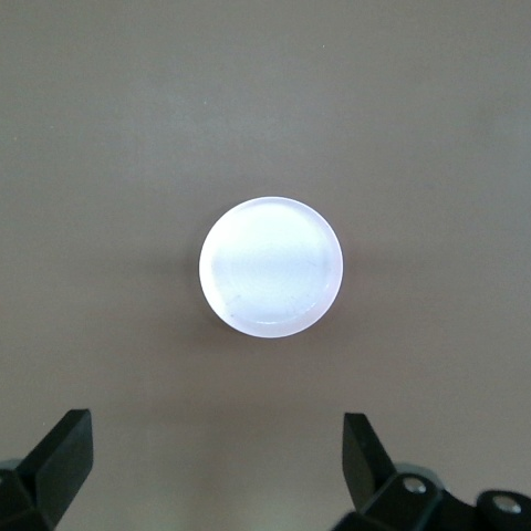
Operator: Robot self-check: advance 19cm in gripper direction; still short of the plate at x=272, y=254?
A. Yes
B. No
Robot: A. Yes
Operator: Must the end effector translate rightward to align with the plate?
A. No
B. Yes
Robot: B. Yes
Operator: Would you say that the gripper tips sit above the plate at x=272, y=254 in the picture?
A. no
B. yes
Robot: A. no
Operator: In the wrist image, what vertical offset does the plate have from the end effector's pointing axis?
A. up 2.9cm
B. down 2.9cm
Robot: A. up 2.9cm
